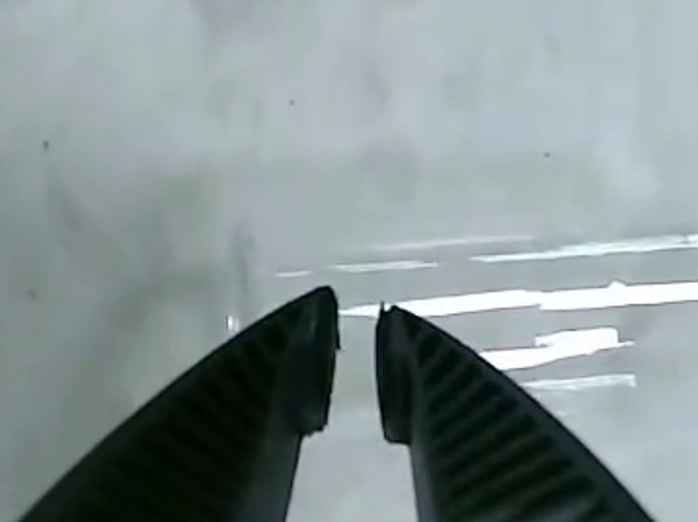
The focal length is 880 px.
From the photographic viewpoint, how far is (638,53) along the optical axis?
0.628 ft

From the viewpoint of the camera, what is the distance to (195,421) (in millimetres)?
113

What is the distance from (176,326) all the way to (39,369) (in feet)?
0.083

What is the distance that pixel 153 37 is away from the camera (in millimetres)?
171

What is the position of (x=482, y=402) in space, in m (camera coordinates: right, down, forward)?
(0.017, 0.018, 0.114)

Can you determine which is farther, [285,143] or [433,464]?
[285,143]

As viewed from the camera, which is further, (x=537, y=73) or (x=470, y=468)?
(x=537, y=73)

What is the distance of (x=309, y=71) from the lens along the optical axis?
0.578 feet

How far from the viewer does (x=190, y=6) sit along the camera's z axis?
17.4cm

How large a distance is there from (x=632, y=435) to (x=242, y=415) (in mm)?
109

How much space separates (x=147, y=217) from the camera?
0.173 m

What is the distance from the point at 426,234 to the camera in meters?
0.183

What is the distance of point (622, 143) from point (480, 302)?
0.159ft

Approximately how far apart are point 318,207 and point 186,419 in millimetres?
74

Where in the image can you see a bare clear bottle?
(578,300)

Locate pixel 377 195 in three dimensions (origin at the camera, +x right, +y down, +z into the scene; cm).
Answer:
(0.6, -1.4, 18.1)

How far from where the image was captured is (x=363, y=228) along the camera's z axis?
0.181 m
